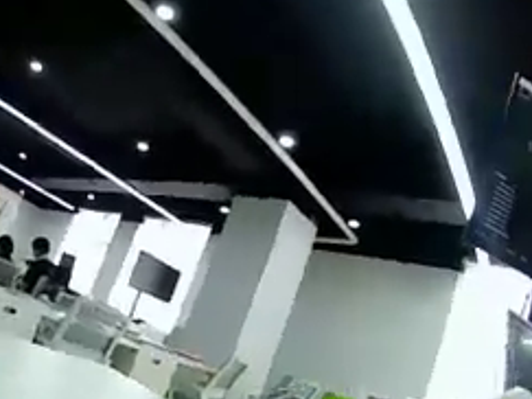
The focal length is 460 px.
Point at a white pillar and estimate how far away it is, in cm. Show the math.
Location: (246, 297)
Opposite edges: (206, 270), (291, 306)
Apparent span = √((291 - 206)² + (306 - 270)²) = 92 px
Actual span ≈ 95.4 cm
Distance from the camera = focal length × actual span / apparent span = 460 × 95.4 / 92 = 477.0 cm
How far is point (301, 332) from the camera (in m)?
5.502
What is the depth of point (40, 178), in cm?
588.6
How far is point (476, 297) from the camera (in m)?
4.356
